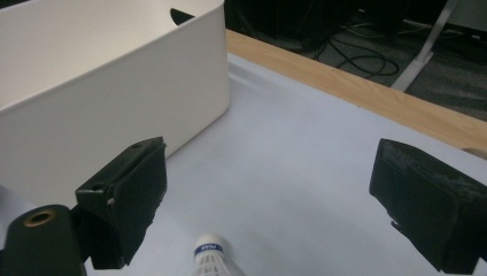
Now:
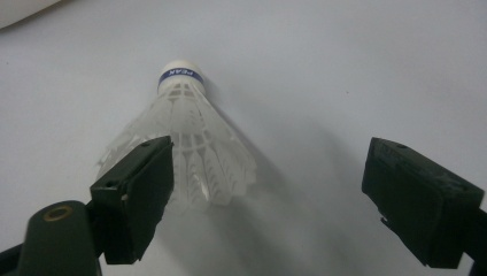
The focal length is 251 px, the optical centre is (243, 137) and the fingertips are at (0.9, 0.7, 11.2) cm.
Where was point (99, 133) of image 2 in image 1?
out of view
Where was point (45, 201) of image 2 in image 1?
out of view
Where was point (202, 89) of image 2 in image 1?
[222, 255]
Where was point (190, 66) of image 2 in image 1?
[213, 238]
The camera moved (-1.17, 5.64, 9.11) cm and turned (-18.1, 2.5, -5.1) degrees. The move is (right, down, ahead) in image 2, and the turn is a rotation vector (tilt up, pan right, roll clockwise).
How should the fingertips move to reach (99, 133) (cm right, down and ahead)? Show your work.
Match in image 1: out of view, so can't triangulate
Depth ~ 14.4 cm
Right of the camera = (x - centre x) * depth / focal length = (99 - 243) * 14.4 / 251 = -8.3 cm
Down from the camera = (y - centre y) * depth / focal length = (133 - 137) * 14.4 / 251 = -0.2 cm
Offset = (right, down, depth) - fingertips = (-8.3, -0.2, 14.4) - (0.9, 0.7, 11.2) = (-9.2, -0.9, 3.2) cm
Would the fingertips close on that exact spot? no
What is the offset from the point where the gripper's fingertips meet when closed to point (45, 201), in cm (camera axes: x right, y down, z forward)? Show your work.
Match in image 1: out of view, so can't triangulate
Depth ~ 12.7 cm
Right of the camera = (x - centre x) * depth / focal length = (45 - 243) * 12.7 / 251 = -10.0 cm
Down from the camera = (y - centre y) * depth / focal length = (201 - 137) * 12.7 / 251 = 3.2 cm
Offset = (right, down, depth) - fingertips = (-10.0, 3.2, 12.7) - (0.9, 0.7, 11.2) = (-10.9, 2.5, 1.5) cm
Would the fingertips close on that exact spot? no
